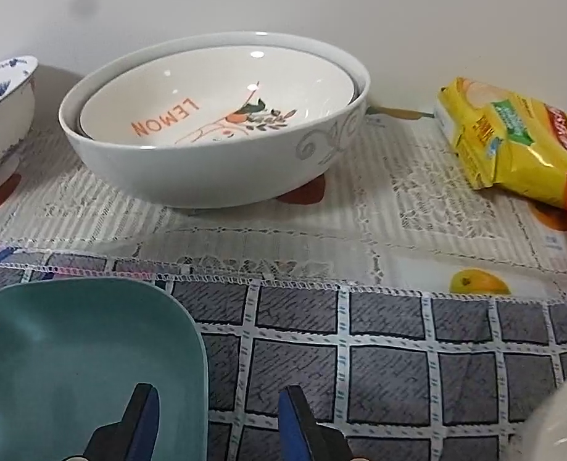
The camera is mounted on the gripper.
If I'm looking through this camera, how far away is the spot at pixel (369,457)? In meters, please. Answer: About 0.126 meters.
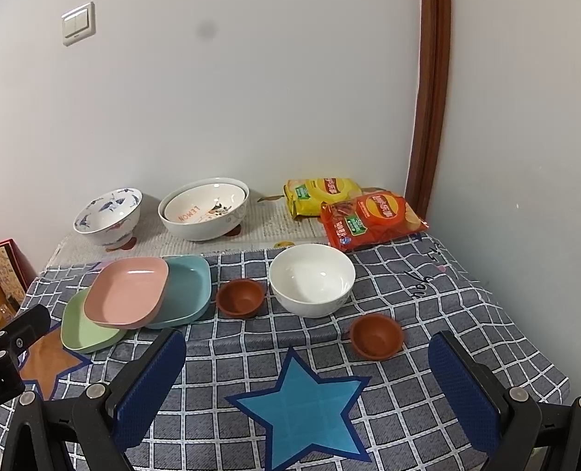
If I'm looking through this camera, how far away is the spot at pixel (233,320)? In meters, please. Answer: About 0.397 meters.
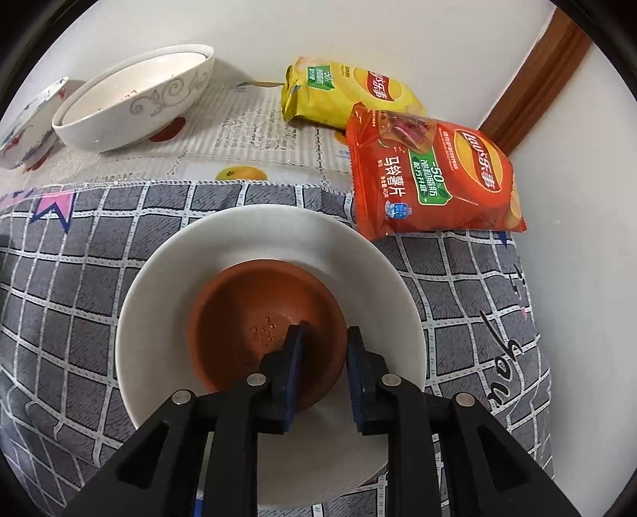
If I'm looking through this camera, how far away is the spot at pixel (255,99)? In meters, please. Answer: About 0.230 meters.
